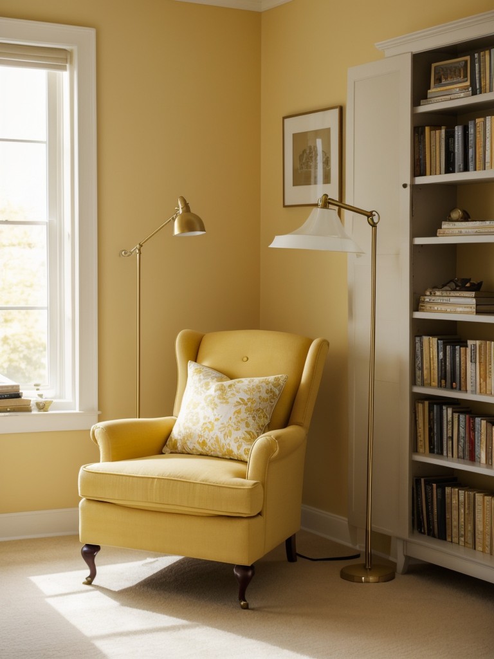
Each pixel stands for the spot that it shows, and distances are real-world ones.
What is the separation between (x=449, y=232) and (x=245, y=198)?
149cm

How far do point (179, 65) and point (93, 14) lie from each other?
0.49m

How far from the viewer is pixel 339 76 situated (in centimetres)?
378

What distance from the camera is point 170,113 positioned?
4.08 m

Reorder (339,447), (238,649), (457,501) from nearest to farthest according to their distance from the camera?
(238,649), (457,501), (339,447)

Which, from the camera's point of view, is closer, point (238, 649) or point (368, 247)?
point (238, 649)

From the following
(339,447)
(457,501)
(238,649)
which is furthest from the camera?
(339,447)

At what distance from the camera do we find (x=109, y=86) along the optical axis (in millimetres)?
3926

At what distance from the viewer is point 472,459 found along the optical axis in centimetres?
310

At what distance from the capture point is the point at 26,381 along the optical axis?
397 cm

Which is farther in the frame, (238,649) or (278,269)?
(278,269)

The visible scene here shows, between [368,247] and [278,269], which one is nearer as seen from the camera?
[368,247]

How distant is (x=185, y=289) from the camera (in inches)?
165

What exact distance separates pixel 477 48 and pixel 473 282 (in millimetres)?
937

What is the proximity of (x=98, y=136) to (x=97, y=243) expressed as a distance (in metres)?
0.53

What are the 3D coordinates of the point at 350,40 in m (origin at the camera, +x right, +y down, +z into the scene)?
(0.48, -1.35, 3.71)

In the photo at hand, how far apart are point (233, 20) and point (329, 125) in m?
0.89

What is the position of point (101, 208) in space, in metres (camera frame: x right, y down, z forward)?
(-0.72, -0.60, 3.94)

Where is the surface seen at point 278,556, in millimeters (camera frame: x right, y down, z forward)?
(142, 1033, 3592)

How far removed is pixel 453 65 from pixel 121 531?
88.2 inches

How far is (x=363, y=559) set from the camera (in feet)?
11.7

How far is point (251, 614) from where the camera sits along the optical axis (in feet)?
9.61

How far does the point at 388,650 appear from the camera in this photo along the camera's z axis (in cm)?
263
